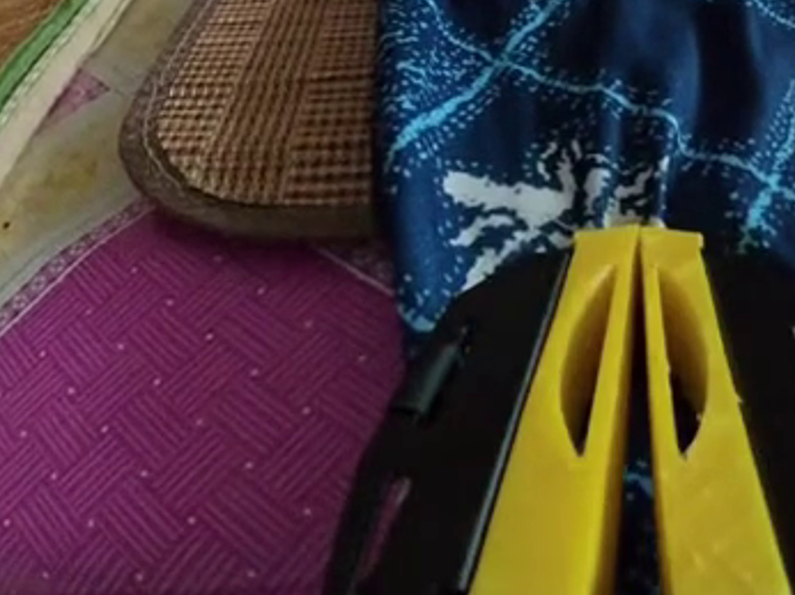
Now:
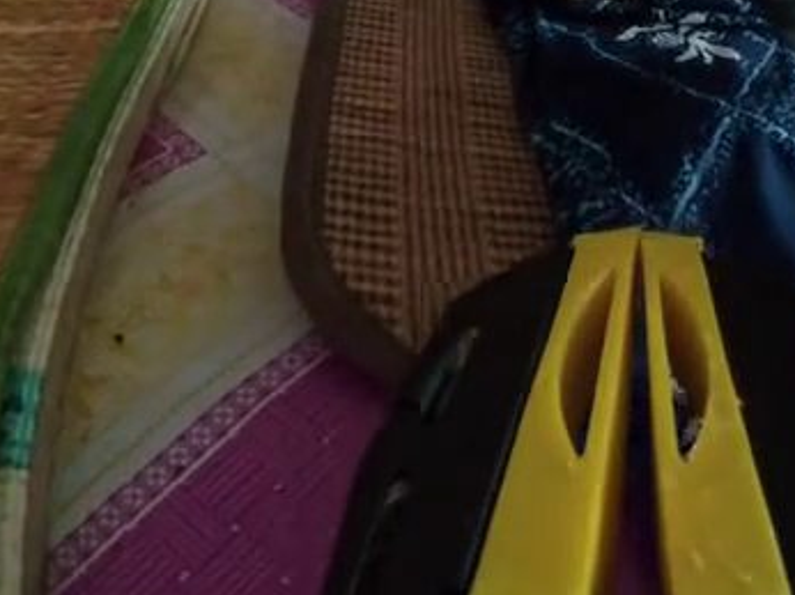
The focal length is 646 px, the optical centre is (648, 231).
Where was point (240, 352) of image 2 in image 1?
[84, 220]
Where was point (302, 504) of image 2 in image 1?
[96, 330]
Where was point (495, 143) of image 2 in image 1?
[348, 28]
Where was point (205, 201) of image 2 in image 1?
[98, 120]
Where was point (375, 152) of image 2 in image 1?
[230, 52]
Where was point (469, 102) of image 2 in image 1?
[334, 3]
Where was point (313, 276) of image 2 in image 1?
[140, 141]
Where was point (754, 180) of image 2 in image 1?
[612, 6]
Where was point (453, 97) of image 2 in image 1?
[320, 3]
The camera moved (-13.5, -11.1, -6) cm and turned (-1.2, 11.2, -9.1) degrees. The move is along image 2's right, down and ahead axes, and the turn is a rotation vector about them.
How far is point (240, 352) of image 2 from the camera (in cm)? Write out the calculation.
Match in image 1: (84, 220)
Lens distortion: too large to triangulate
Estimated depth ≈ 24.8 cm
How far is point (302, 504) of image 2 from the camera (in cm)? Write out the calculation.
Match in image 1: (96, 330)
Lens distortion: too large to triangulate
Estimated depth ≈ 22.3 cm
